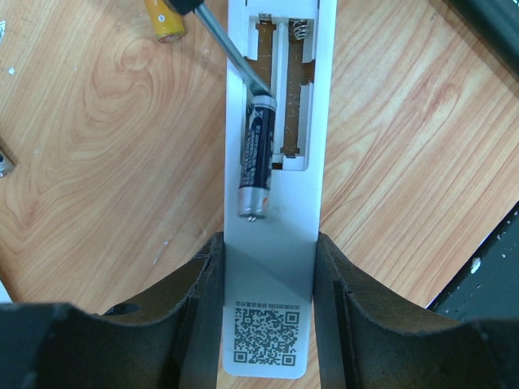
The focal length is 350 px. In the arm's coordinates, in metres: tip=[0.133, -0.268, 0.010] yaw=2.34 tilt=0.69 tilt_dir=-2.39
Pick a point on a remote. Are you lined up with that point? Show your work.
Remote: pixel (284, 245)
Going straight down, the gripper lands at: (270, 240)
Gap right in the picture ≈ 0.005 m
Gap up in the picture ≈ 0.005 m
Picture right, in the arm's axes = (cos(yaw), sin(yaw)) = (cos(2.34), sin(2.34)) = (-0.696, 0.718)
Picture up, in the arm's axes = (-sin(yaw), cos(yaw)) = (-0.718, -0.696)
Move = gap right × picture right + gap up × picture up = 0.005 × (-0.696, 0.718) + 0.005 × (-0.718, -0.696) = (-0.007, 0.000) m
New position = tip + move = (0.133, -0.268) + (-0.007, 0.000) = (0.126, -0.268) m
Length of the move = √((-0.007)² + 0.000²) = 0.007 m
Lined up (within 0.02 m)? 0.007 < 0.02, so yes
